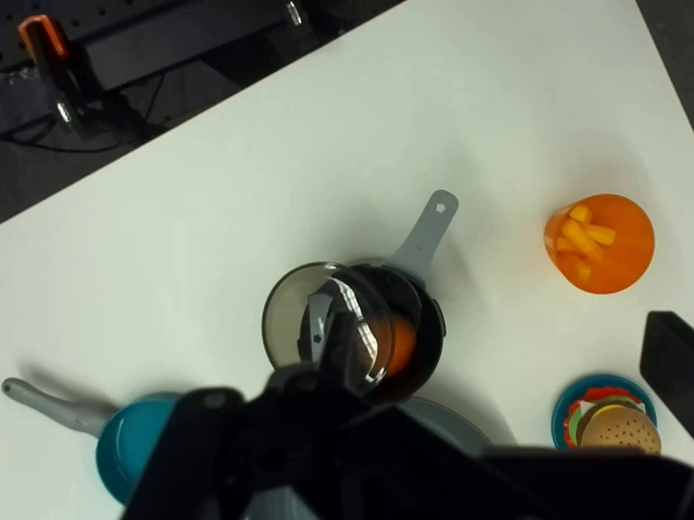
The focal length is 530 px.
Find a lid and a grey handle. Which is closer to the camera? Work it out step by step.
Lid: at (322, 295), depth: about 40.5 cm
Grey handle: at (80, 417), depth: about 48.7 cm
Comparison: 40.5 < 48.7
Closer to the camera: lid
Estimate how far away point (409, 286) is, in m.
0.41
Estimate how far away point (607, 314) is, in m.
0.50
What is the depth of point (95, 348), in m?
0.50
